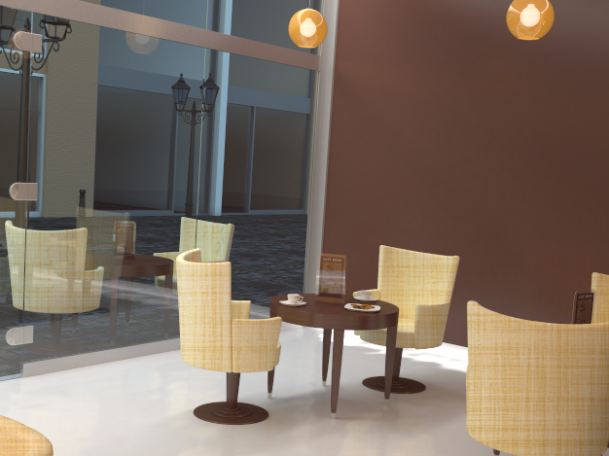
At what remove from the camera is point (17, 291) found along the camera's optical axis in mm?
5925

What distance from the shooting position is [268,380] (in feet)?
19.2

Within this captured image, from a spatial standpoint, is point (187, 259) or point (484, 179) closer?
point (187, 259)

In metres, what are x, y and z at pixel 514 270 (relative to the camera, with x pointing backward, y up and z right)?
(-7.22, -0.36, 1.76)

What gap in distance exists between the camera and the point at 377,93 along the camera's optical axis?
26.5 feet

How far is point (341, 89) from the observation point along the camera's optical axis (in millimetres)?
8333

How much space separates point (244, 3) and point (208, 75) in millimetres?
759

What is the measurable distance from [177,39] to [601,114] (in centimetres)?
336

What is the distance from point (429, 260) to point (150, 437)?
2689 mm

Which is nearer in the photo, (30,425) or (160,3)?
(30,425)

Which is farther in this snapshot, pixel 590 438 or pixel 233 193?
pixel 233 193

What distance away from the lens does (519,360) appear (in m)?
3.84

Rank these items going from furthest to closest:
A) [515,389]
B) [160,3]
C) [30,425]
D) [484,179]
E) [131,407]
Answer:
[484,179] > [160,3] > [131,407] > [30,425] > [515,389]

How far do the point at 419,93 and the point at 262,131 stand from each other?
4.79 ft

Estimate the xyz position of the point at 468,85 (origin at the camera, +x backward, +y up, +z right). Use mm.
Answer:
(-7491, 1235, 1418)

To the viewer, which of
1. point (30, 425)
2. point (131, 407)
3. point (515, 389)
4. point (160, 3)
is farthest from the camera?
point (160, 3)

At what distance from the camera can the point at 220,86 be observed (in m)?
7.29

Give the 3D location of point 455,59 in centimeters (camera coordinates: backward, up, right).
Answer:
(-757, 147, 132)

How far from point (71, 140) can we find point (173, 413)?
2117 mm

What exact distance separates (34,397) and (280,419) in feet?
5.27

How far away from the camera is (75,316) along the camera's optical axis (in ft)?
20.8

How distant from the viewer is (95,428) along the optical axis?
501cm

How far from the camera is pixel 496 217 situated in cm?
733
